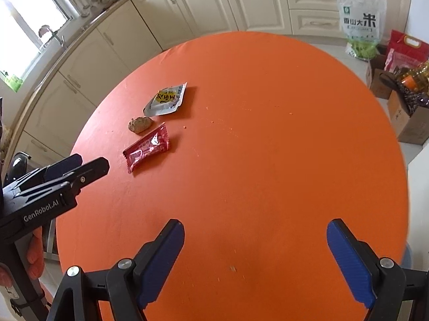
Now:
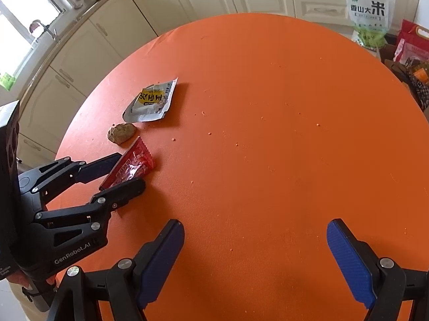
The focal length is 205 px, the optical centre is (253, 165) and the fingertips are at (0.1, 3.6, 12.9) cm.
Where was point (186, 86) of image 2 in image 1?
[194, 89]
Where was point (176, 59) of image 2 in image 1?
[185, 68]
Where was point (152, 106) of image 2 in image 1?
[167, 103]
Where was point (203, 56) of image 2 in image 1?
[208, 66]
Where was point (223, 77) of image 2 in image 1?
[223, 82]
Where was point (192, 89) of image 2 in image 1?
[200, 91]
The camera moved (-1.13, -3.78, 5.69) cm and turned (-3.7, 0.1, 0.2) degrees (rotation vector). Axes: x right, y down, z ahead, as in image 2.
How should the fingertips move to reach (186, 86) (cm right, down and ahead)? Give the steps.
Match in image 1: (194, 89)
Lens distortion: too large to triangulate
Depth by eye ≈ 19.0 cm
Right of the camera ≈ -6.9 cm
Down from the camera ≈ -8.2 cm
From the fingertips = (right, down, depth) - fingertips = (-6.9, -8.2, 19.0) - (0.1, 3.6, 12.9) = (-7.0, -11.8, 6.1) cm
Would closing now pinch that exact spot? no
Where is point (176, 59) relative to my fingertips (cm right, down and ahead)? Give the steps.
Match in image 1: (185, 68)
Lens distortion: too large to triangulate
Depth by eye ≈ 21.6 cm
Right of the camera ≈ -9.6 cm
Down from the camera ≈ -13.3 cm
From the fingertips = (right, down, depth) - fingertips = (-9.6, -13.3, 21.6) - (0.1, 3.6, 12.9) = (-9.7, -16.9, 8.7) cm
Would closing now pinch that exact spot? no
